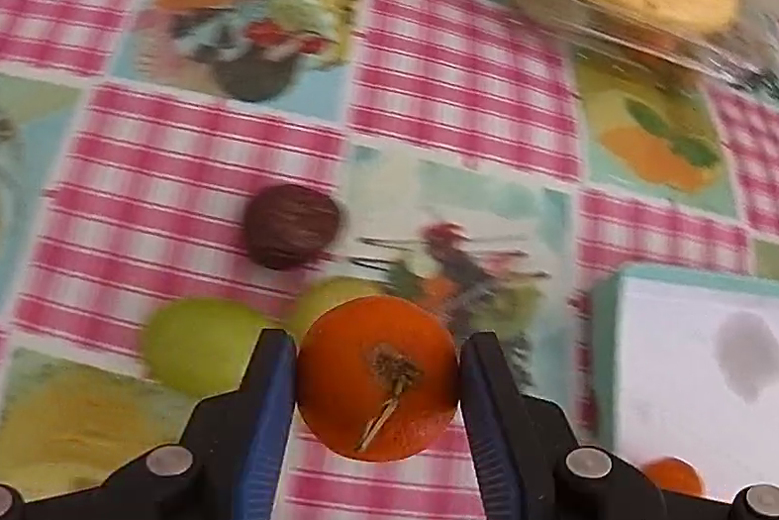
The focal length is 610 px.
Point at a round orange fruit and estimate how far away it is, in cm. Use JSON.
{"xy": [373, 366], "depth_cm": 11.5}
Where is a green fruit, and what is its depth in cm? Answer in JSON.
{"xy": [198, 345], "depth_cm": 20.1}
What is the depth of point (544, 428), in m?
0.09
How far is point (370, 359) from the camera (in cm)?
11.6
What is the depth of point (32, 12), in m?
0.28
